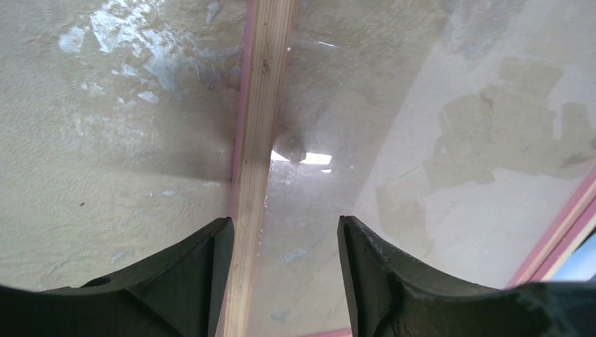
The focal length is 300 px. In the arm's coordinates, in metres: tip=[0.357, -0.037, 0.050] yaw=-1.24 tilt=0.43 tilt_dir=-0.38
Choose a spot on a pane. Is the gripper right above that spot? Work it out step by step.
Pane: at (441, 88)
Spot straight below the gripper: (271, 185)
Offset right in the picture ≈ 0.102 m
Offset up in the picture ≈ 0.052 m
Picture right, in the arm's axes = (cos(yaw), sin(yaw)) = (cos(-1.24), sin(-1.24)) = (0.325, -0.946)
Picture up, in the arm's axes = (-sin(yaw), cos(yaw)) = (0.946, 0.325)
Move = offset right * picture right + offset up * picture up = 0.102 * (0.325, -0.946) + 0.052 * (0.946, 0.325) = (0.082, -0.080) m
Target = tip + move = (0.357, -0.037) + (0.082, -0.080) = (0.439, -0.117) m
Distance to move = sqrt(0.082^2 + (-0.080)^2) = 0.115 m
Lined up (within 0.02 m)? 0.115 >= 0.02, so no
